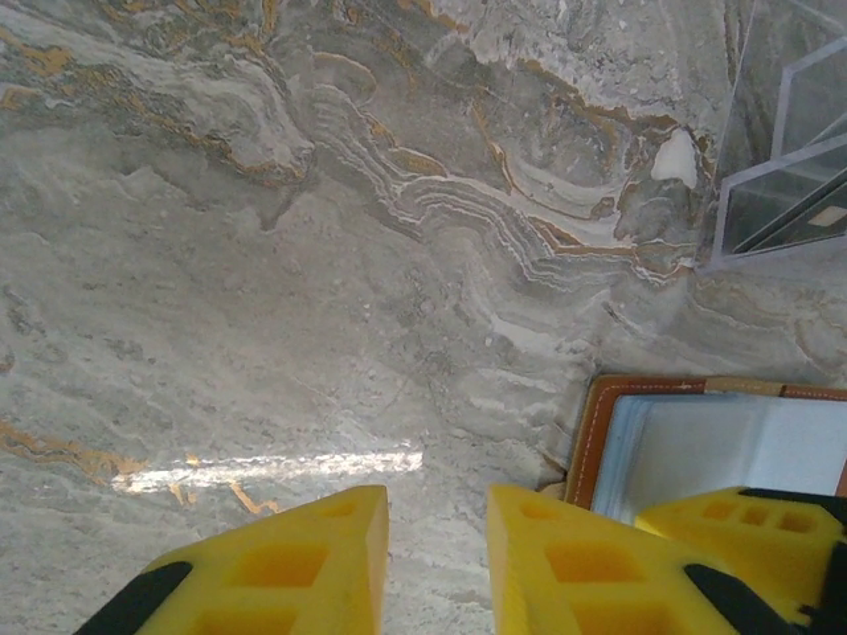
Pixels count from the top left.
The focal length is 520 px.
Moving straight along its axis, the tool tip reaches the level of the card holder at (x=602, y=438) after 8 cm.
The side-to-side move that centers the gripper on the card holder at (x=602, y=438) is 6 cm to the right.
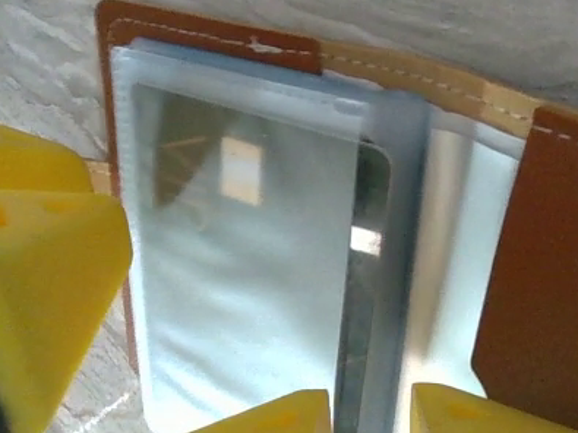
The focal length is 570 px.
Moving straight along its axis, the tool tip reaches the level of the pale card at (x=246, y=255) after 2 cm.
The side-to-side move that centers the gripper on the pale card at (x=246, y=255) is 2 cm to the left.
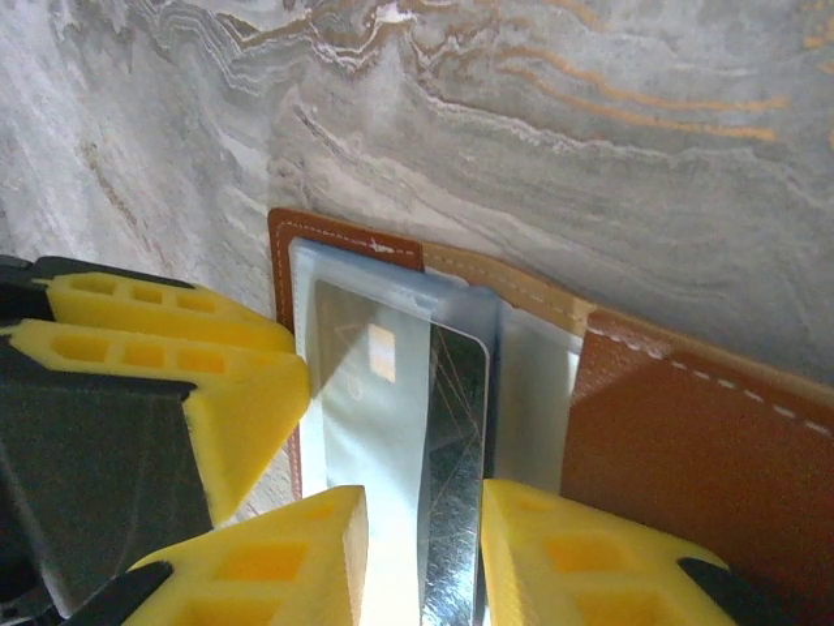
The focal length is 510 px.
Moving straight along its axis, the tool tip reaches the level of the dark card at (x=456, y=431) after 1 cm.
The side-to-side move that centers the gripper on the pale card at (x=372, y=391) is 1 cm to the left.
